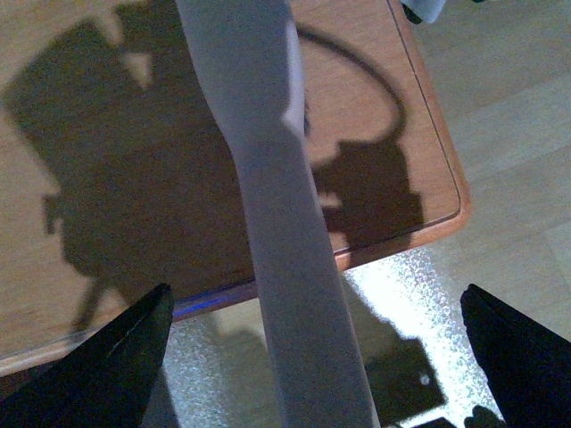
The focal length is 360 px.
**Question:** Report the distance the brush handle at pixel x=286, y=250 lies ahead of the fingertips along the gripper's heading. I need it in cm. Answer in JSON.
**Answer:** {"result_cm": 0.8}

